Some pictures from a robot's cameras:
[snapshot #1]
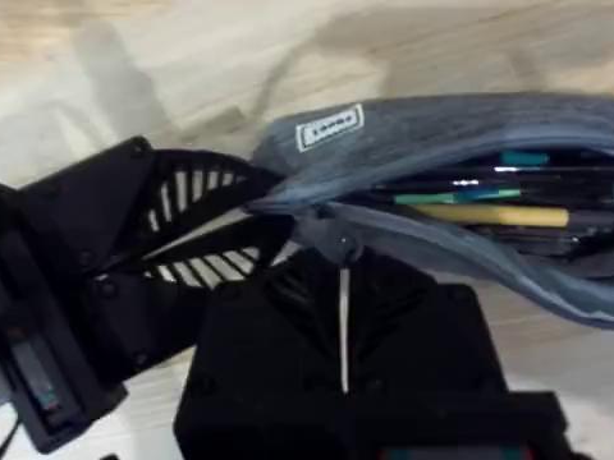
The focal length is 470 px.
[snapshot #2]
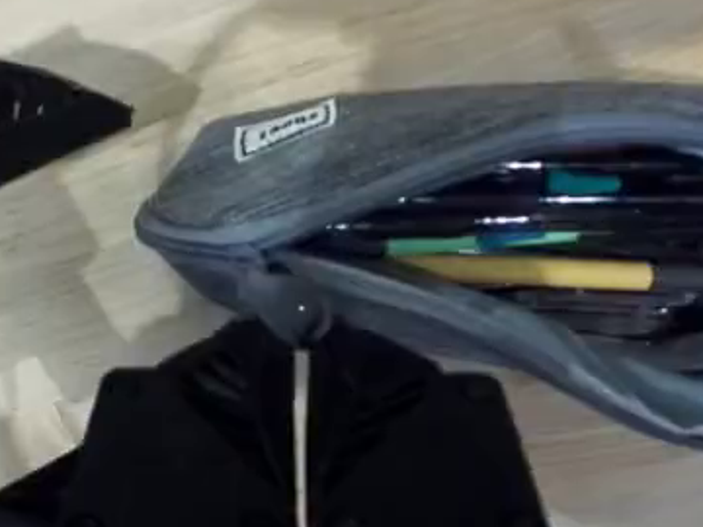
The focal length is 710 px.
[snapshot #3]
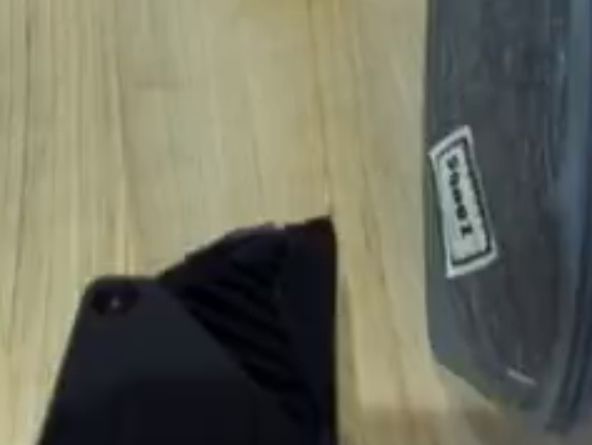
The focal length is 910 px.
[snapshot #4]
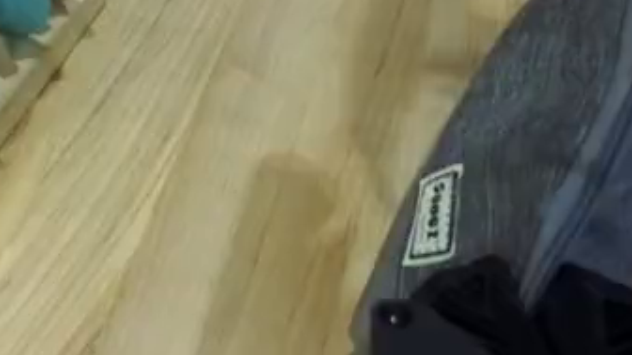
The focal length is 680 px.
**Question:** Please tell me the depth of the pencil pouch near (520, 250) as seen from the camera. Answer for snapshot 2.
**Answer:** 25.5 cm

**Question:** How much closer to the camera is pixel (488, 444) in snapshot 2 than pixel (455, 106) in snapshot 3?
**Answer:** 11.4 cm

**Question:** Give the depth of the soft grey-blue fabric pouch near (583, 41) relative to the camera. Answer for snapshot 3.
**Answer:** 19.1 cm

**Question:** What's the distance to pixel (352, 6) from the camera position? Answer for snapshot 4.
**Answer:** 34.7 cm

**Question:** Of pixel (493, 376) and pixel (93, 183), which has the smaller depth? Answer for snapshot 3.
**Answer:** pixel (493, 376)

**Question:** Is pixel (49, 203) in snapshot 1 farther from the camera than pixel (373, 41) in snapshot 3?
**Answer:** no

